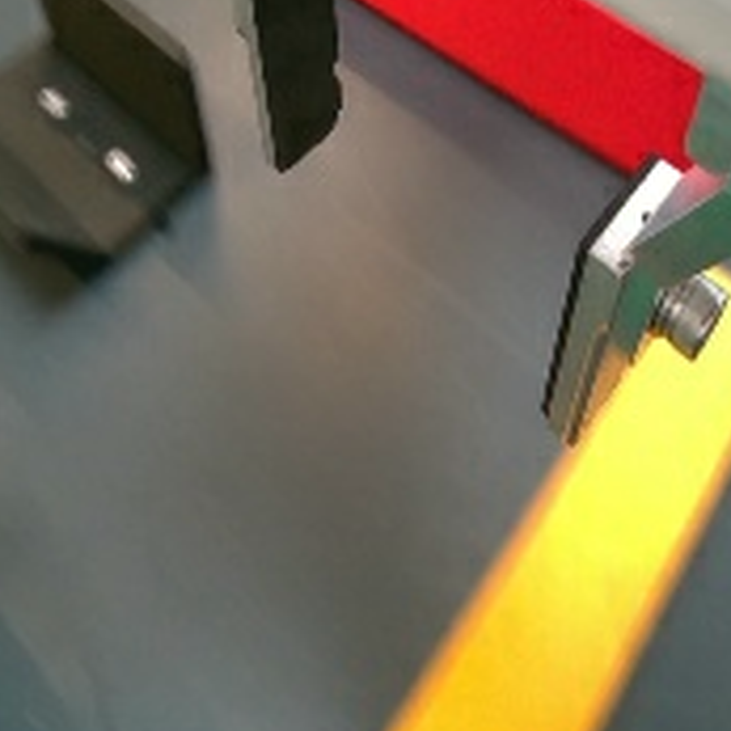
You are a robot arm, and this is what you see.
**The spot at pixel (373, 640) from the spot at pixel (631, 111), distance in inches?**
about 7.9 inches

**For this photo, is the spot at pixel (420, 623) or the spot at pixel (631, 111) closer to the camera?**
the spot at pixel (420, 623)

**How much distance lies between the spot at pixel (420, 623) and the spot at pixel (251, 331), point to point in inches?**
about 4.4 inches

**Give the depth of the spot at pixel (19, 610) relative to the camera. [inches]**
about 8.6 inches

